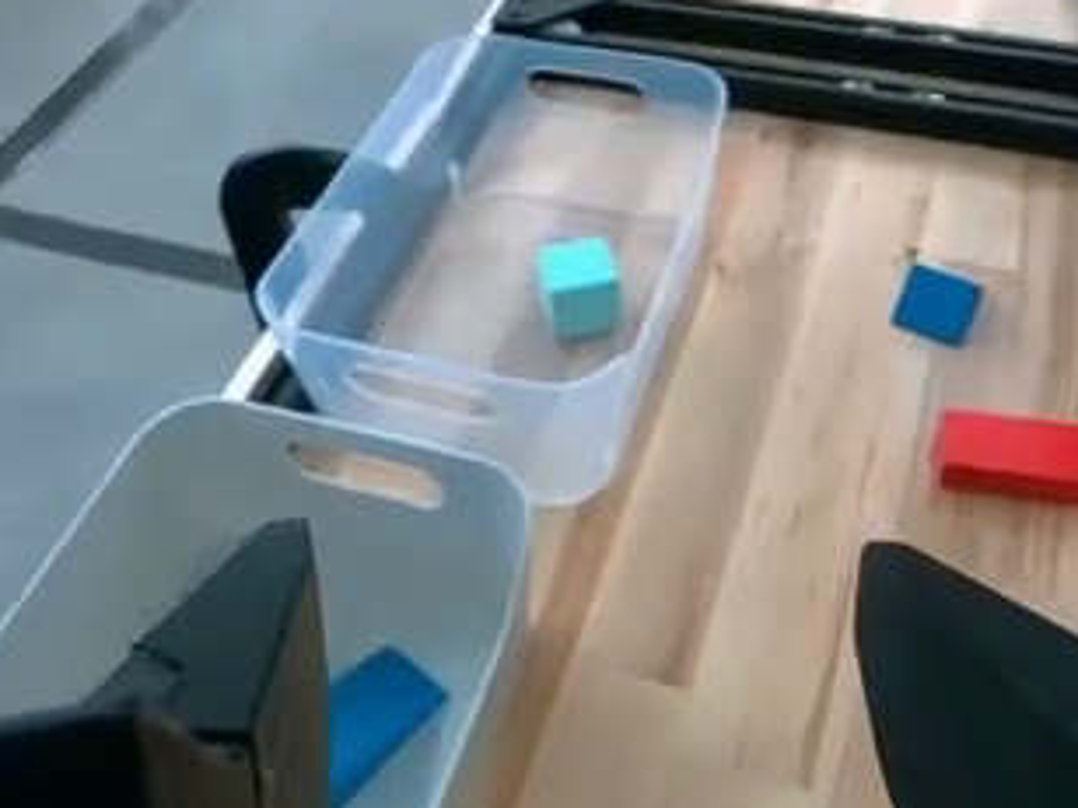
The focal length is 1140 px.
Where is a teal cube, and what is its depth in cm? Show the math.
Location: (575, 288)
Endpoints: (579, 239), (579, 341)
Size in the image = 341 − 239 = 102 px
Actual size ≈ 4.4 cm
Depth = focal length × actual size ÷ size in the image = 1140 × 4.4 ÷ 102 = 49.2 cm
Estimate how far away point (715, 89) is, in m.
0.489
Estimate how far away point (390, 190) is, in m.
0.503
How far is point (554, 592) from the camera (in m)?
0.419
